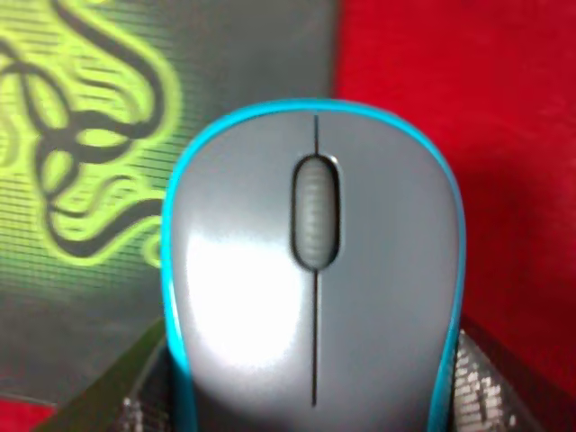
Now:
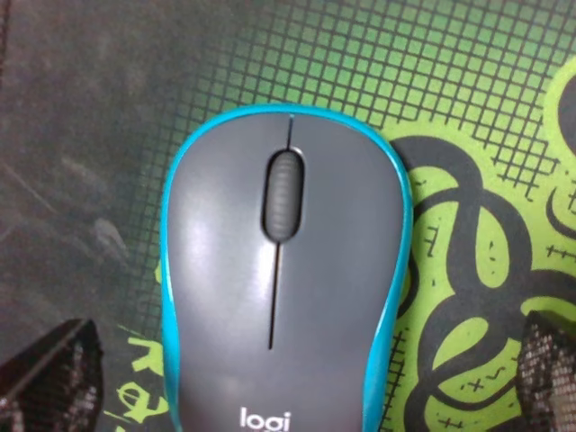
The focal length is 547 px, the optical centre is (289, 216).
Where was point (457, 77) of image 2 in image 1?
out of view
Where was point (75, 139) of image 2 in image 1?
out of view
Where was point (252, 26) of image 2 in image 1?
out of view
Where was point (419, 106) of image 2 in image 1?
out of view
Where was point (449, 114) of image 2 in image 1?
out of view
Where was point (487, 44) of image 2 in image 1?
out of view
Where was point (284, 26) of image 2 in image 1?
out of view
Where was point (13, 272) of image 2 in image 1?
out of view
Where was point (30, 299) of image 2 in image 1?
out of view
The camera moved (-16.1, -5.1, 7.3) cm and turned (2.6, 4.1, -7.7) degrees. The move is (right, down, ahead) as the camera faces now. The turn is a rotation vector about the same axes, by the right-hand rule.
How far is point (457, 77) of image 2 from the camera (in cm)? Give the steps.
In image 1: out of view, so can't triangulate
Depth ~ 13.0 cm
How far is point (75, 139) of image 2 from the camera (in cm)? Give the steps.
In image 1: out of view, so can't triangulate
Depth ~ 13.9 cm
